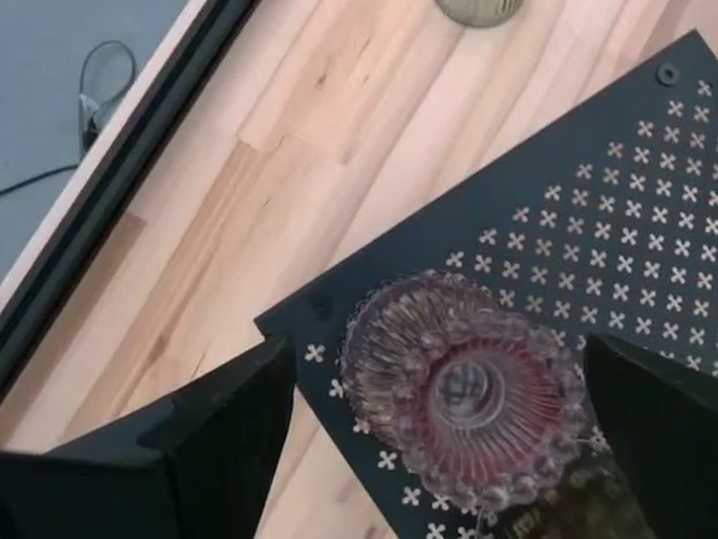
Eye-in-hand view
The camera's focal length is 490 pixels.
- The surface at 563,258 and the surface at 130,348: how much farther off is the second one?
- about 0.14 m
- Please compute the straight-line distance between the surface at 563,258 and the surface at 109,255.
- about 0.28 m
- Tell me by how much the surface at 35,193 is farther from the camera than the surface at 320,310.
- about 0.99 m
